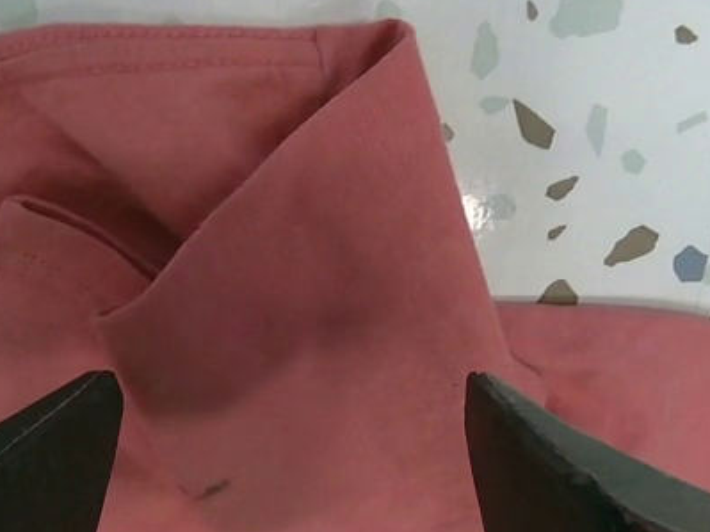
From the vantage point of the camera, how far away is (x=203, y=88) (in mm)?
165

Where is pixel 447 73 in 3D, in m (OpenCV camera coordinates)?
(0.024, -0.051, 0.184)

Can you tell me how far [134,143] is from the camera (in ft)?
0.54

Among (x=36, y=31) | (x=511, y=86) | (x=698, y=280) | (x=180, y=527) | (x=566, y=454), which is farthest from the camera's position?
(x=698, y=280)

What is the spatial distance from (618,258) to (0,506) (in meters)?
0.19

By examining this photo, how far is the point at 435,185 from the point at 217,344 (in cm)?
6.7

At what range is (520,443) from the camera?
0.356ft

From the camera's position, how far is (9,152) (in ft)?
0.52

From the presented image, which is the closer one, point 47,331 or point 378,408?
point 47,331

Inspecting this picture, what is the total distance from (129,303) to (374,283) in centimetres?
6.1

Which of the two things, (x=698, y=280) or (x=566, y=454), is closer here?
(x=566, y=454)

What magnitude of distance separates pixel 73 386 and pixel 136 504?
89 millimetres

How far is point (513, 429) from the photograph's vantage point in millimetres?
112

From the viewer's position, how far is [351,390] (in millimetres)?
190

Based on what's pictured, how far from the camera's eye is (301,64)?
0.17 meters

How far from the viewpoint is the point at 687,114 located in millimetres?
211

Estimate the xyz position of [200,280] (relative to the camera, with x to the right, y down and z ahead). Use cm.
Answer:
(-3.7, 0.3, 16.6)

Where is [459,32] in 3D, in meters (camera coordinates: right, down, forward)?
(0.027, -0.060, 0.181)

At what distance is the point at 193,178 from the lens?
170mm

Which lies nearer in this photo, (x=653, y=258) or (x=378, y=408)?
(x=378, y=408)

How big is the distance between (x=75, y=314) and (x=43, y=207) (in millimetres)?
28

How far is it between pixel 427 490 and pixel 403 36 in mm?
132

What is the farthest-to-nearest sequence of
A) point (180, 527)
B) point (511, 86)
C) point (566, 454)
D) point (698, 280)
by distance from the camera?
point (698, 280), point (180, 527), point (511, 86), point (566, 454)
